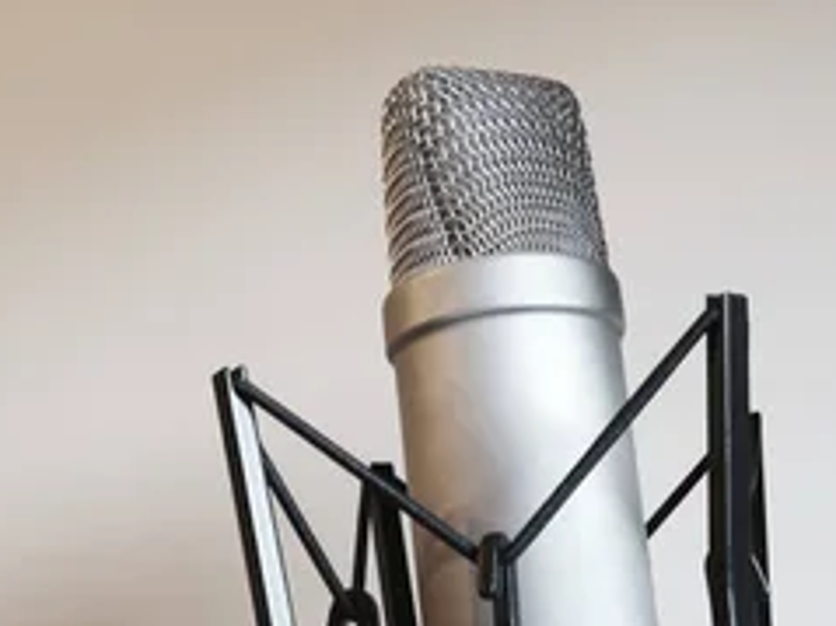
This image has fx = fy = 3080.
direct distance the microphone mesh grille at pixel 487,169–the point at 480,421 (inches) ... 2.3
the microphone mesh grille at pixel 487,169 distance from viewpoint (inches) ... 26.6
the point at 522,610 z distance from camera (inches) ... 25.1
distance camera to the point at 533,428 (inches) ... 25.7
